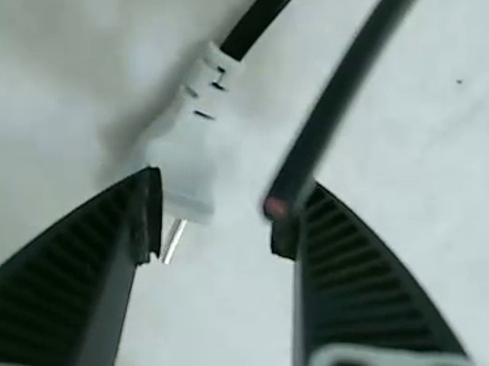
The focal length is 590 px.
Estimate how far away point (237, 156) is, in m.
0.14
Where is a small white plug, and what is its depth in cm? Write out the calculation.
Pixel: (177, 144)
Opposite edges: (136, 143), (215, 157)
Apparent span = √((215 - 136)² + (157 - 143)²) = 80 px
Real span ≈ 1.9 cm
Distance from the camera = focal length × real span / apparent span = 590 × 1.9 / 80 = 14.0 cm
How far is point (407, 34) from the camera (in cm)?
12.3
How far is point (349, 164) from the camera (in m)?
0.14
